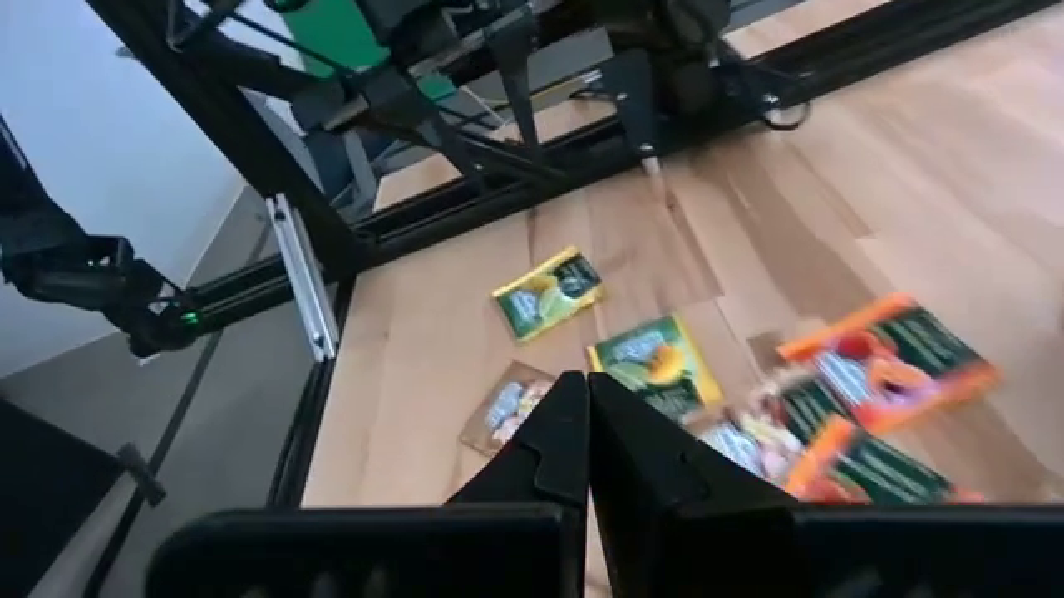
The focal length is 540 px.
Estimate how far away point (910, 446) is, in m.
0.25
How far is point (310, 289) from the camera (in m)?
0.47
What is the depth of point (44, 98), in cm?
216.3
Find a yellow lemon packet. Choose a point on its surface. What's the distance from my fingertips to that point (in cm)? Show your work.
Where the fingertips would meet: pixel (594, 390), depth ≈ 10.9 cm
Yellow lemon packet: pixel (541, 299), depth ≈ 40.9 cm
Ahead = object depth - fingertip depth = 40.9 - 10.9 = 30.0 cm
Right of the fingertips ≈ -1.1 cm
Down from the fingertips ≈ -1.8 cm
Straight-line distance = √(ahead² + right² + down²) = √(30.0² + (-1.1)² + (-1.8)²) = 30.1 cm
